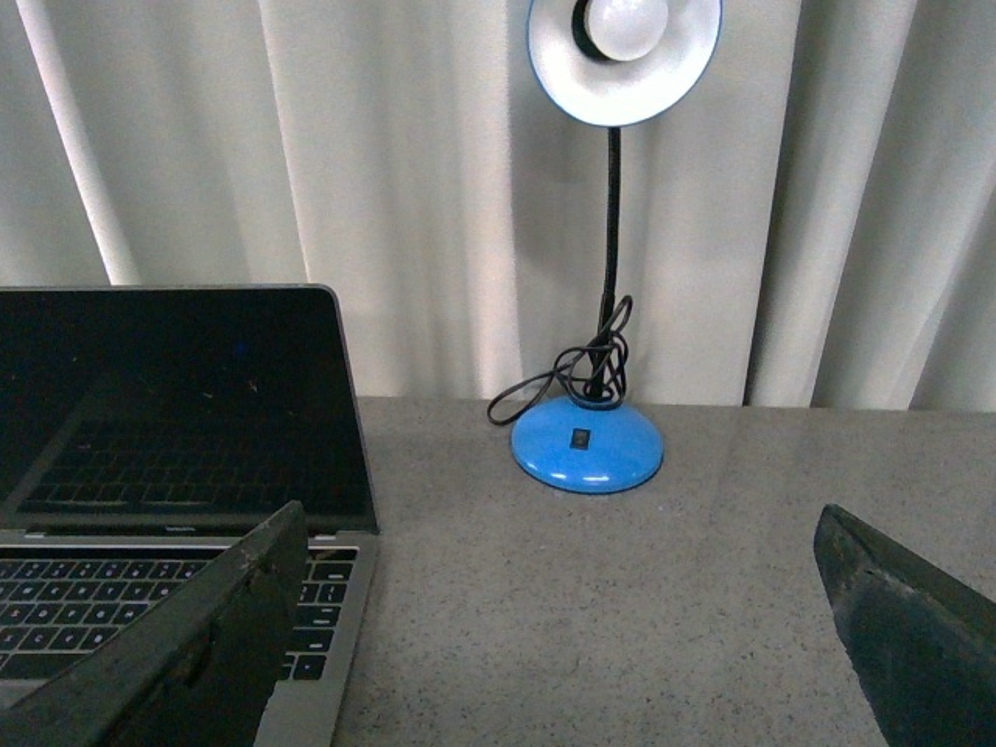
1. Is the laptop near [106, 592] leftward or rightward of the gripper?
That's left.
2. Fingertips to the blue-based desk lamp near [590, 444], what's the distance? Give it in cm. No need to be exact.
Distance is 44 cm.
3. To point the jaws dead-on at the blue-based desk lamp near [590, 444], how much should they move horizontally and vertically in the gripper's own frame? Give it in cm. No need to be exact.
The gripper should go 7 cm right and 25 cm down.
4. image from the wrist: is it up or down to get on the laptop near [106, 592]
Down from the camera's view.
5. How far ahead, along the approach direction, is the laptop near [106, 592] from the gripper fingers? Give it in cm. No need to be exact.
Roughly 22 cm ahead of the tips.
